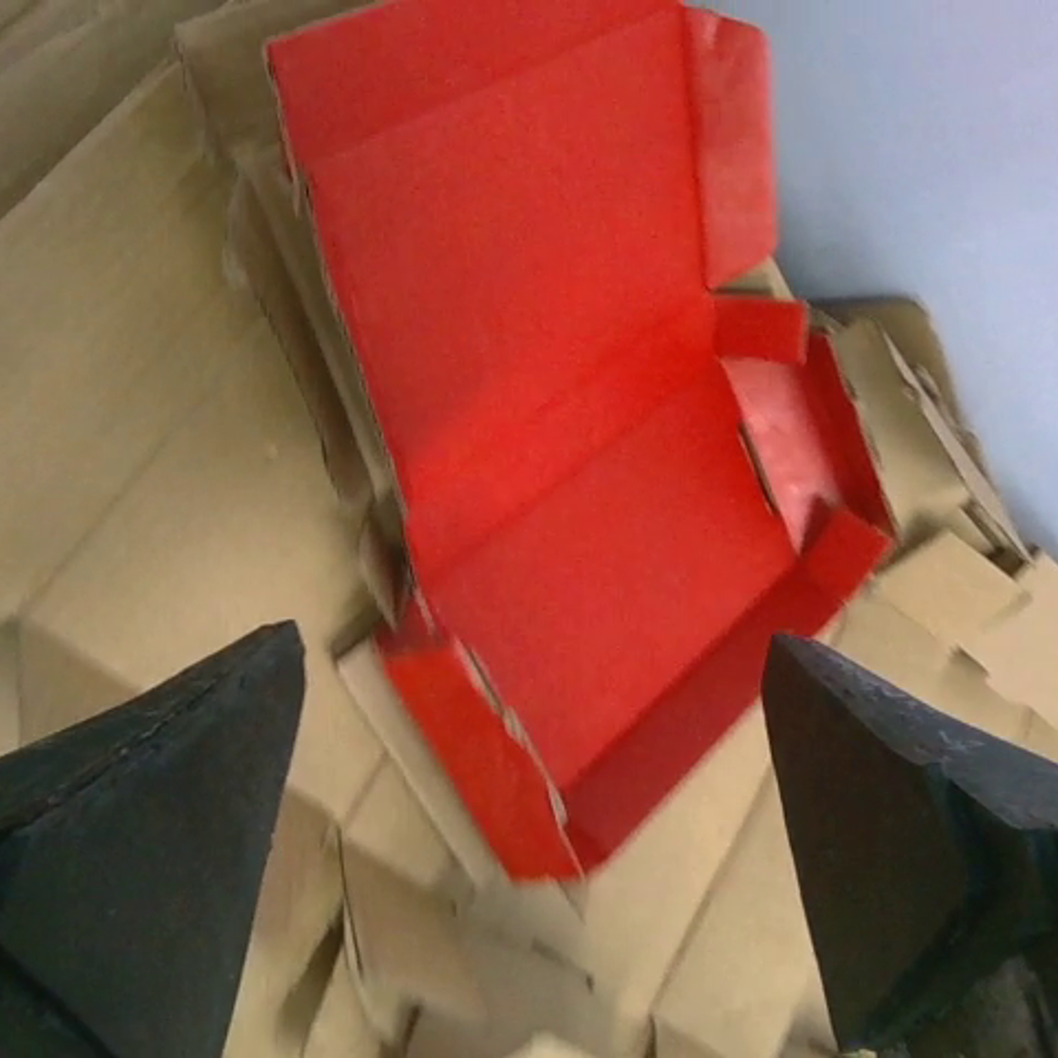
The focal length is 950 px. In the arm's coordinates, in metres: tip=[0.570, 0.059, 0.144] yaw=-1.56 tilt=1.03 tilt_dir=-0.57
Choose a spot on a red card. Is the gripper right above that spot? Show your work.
Red card: at (556, 422)
Going straight down, the gripper lands at: (280, 600)
Offset right in the picture ≈ 0.073 m
Offset up in the picture ≈ 0.041 m
Picture right, in the arm's axes = (cos(yaw), sin(yaw)) = (cos(-1.56), sin(-1.56)) = (0.011, -1.000)
Picture up, in the arm's axes = (-sin(yaw), cos(yaw)) = (1.000, 0.011)
Move = offset right · picture right + offset up · picture up = 0.073 · (0.011, -1.000) + 0.041 · (1.000, 0.011) = (0.042, -0.073) m
Target = tip + move = (0.570, 0.059) + (0.042, -0.073) = (0.612, -0.014) m
Length of the move = √(0.042² + (-0.073)²) = 0.084 m
Lined up (within 0.02 m)? 0.084 ≥ 0.02, so no
